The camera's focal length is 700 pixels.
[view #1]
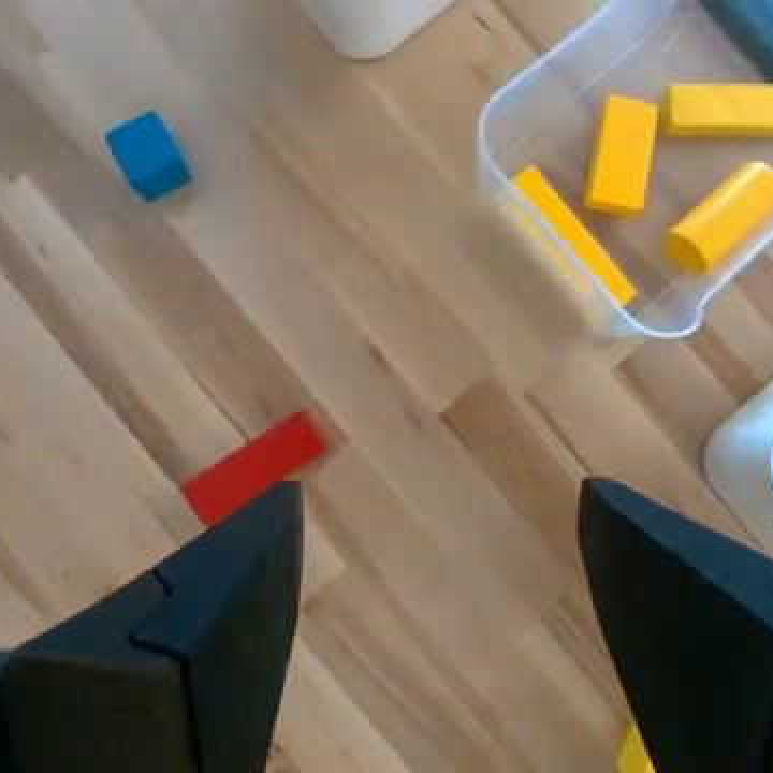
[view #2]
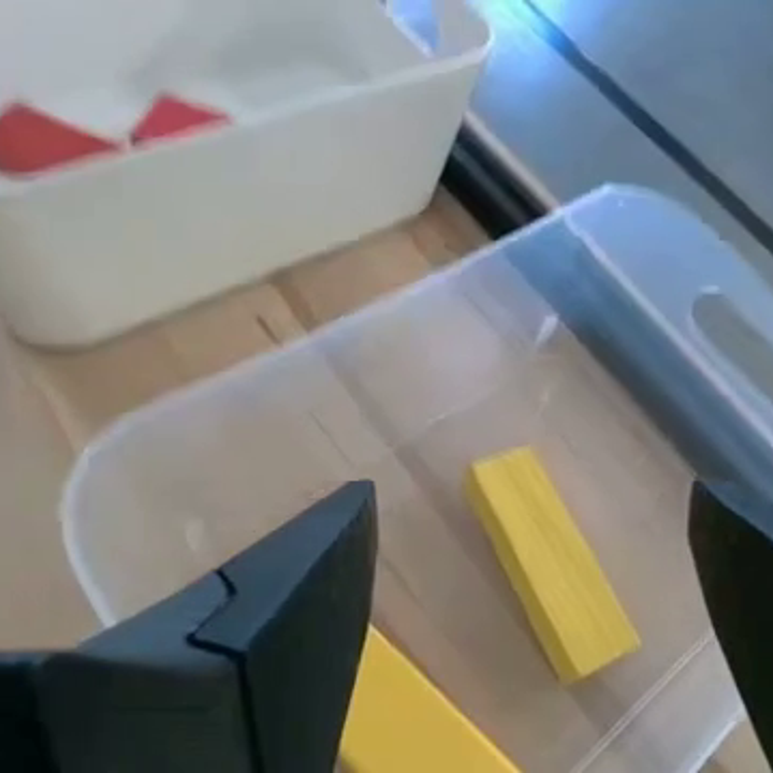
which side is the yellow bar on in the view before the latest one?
right
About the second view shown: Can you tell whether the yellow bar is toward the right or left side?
right
